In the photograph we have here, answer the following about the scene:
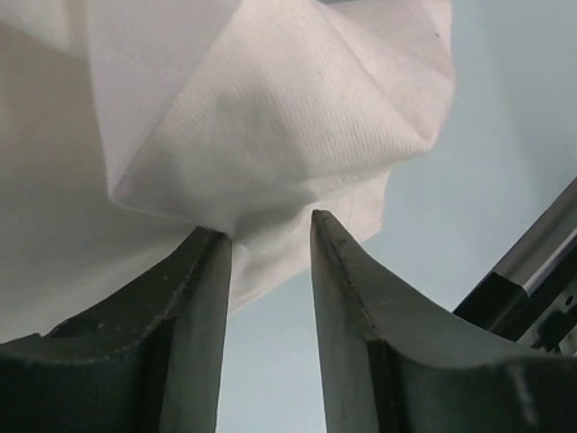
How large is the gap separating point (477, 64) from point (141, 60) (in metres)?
0.141

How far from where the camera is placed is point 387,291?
0.081 m

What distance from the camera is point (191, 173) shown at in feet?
0.384

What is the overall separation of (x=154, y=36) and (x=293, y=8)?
0.030 metres

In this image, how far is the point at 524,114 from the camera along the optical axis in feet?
0.733

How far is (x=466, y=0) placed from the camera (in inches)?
7.29

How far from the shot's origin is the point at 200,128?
4.35 inches

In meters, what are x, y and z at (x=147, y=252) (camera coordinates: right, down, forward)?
(-0.038, 0.010, 0.134)

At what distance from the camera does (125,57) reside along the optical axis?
0.104 m

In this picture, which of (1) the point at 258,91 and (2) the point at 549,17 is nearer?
(1) the point at 258,91

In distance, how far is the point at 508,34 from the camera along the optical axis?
204 mm

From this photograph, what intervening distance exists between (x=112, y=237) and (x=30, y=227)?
0.067 ft

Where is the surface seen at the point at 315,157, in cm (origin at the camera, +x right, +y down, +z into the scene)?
(0.6, -1.4, 12.2)

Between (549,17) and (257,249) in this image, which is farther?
(549,17)

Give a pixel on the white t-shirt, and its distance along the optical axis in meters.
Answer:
[46, 123], 0.118 meters

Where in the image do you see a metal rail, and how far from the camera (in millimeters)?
(576, 215), 260 millimeters

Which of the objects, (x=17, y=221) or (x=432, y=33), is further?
(x=432, y=33)

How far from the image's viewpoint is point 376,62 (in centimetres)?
13.2

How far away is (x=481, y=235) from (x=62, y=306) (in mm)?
178
